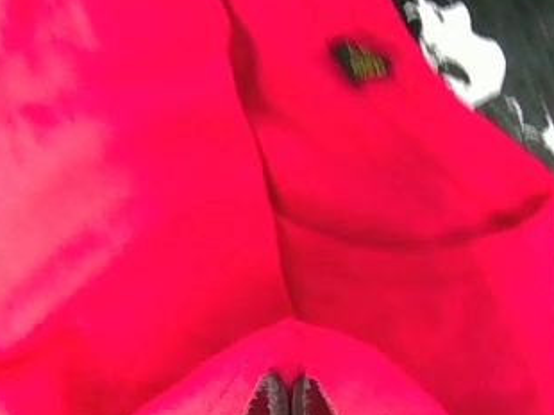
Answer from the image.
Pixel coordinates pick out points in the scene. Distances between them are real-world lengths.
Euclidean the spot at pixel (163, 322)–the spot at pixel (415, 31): 13.9 centimetres.
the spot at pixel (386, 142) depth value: 25.0 centimetres.
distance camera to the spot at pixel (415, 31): 24.7 centimetres.
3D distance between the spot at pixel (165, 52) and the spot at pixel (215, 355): 11.1 centimetres.
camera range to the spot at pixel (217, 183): 25.5 centimetres.
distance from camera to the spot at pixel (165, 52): 24.9 centimetres.
